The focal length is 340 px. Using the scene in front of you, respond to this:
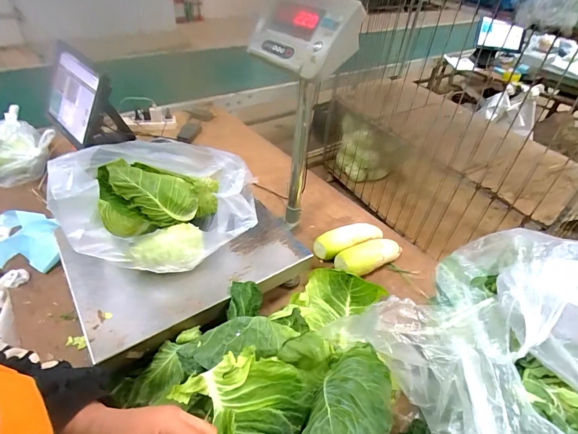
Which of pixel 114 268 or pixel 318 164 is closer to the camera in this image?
pixel 114 268

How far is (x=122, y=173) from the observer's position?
671mm

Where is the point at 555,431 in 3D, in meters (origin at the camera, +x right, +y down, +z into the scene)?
(0.351, 0.282, 0.444)

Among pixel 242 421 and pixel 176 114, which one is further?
pixel 176 114

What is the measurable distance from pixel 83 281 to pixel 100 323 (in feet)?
0.40

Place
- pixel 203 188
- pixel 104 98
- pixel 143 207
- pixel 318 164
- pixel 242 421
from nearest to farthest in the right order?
pixel 242 421, pixel 143 207, pixel 203 188, pixel 104 98, pixel 318 164

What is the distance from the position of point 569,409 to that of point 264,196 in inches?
35.90

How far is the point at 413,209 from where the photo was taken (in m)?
2.00

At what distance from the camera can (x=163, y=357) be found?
632mm

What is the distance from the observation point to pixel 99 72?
1.02m

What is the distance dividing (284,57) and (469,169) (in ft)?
4.19

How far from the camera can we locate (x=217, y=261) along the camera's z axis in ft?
2.55

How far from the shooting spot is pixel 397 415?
66.5 cm

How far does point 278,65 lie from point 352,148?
1.48 meters

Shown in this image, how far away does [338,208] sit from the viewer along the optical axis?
1151mm

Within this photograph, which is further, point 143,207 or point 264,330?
point 143,207

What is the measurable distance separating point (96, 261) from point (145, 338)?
0.25 m

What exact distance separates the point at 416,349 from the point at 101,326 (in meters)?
0.56

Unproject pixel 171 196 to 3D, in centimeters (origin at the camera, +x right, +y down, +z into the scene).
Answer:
(-24.4, -4.2, 69.8)

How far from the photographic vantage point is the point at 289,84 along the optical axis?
74.13 inches

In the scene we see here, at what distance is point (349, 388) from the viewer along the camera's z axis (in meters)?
0.56

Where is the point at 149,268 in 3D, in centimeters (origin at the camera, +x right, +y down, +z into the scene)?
(-29.1, 10.8, 70.5)

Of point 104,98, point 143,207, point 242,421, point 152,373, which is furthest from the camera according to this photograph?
point 104,98
